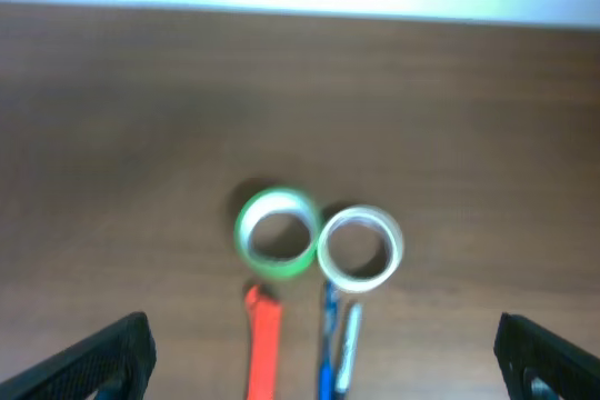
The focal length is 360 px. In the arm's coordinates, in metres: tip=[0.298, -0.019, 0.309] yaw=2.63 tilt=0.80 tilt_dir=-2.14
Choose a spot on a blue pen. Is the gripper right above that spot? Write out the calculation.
Blue pen: at (329, 290)
Spot straight below the gripper: (311, 337)
Error right in the image ~ 0.019 m
Error up in the image ~ 0.050 m
Image right, in the arm's axes = (cos(yaw), sin(yaw)) = (cos(2.63), sin(2.63)) = (-0.872, 0.490)
Image up, in the arm's axes = (-sin(yaw), cos(yaw)) = (-0.490, -0.872)
Move = error right * image right + error up * image up = 0.019 * (-0.872, 0.490) + 0.050 * (-0.490, -0.872) = (-0.041, -0.034) m
New position = tip + move = (0.298, -0.019) + (-0.041, -0.034) = (0.257, -0.053) m
Distance to move = sqrt((-0.041)**2 + (-0.034)**2) = 0.053 m
Lined up (within 0.02 m)? 0.053 >= 0.02, so no
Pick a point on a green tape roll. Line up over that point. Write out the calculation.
Green tape roll: at (278, 200)
Spot straight below the gripper: (311, 337)
Error right in the image ~ -0.041 m
Error up in the image ~ 0.145 m
Image right, in the arm's axes = (cos(yaw), sin(yaw)) = (cos(2.63), sin(2.63)) = (-0.872, 0.490)
Image up, in the arm's axes = (-sin(yaw), cos(yaw)) = (-0.490, -0.872)
Move = error right * image right + error up * image up = -0.041 * (-0.872, 0.490) + 0.145 * (-0.490, -0.872) = (-0.035, -0.147) m
New position = tip + move = (0.298, -0.019) + (-0.035, -0.147) = (0.263, -0.166) m
Distance to move = sqrt((-0.035)**2 + (-0.147)**2) = 0.151 m
Lined up before the move (within 0.02 m)? 0.151 >= 0.02, so no
